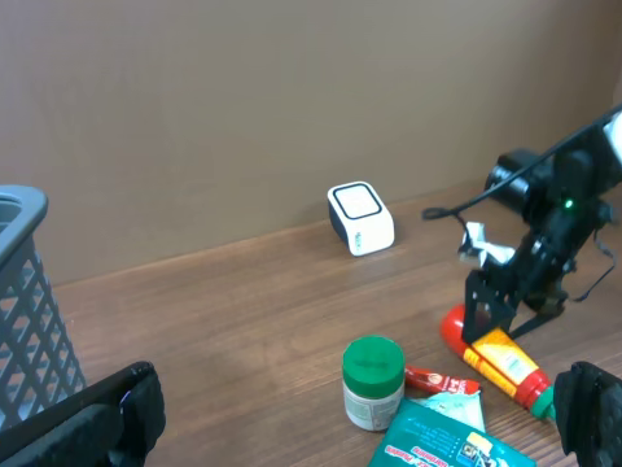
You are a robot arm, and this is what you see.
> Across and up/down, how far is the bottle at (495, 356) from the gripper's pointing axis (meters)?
right 0.148, then down 0.260
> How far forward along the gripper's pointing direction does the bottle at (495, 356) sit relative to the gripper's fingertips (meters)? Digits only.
0.296
